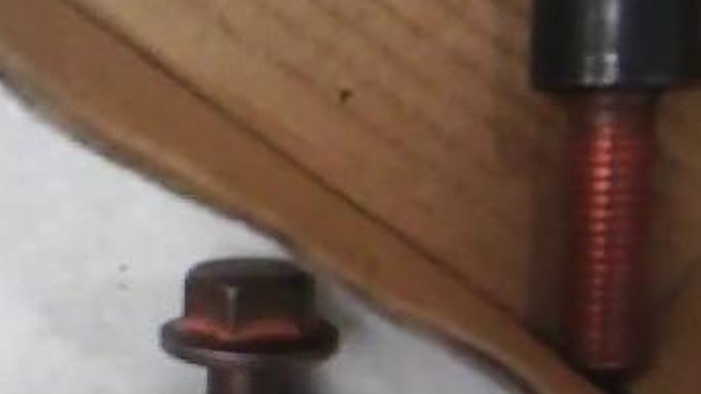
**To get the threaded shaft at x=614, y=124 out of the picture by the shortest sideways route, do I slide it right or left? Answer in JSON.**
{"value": "right"}

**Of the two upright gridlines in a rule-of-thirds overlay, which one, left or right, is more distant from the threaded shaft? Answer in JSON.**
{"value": "left"}

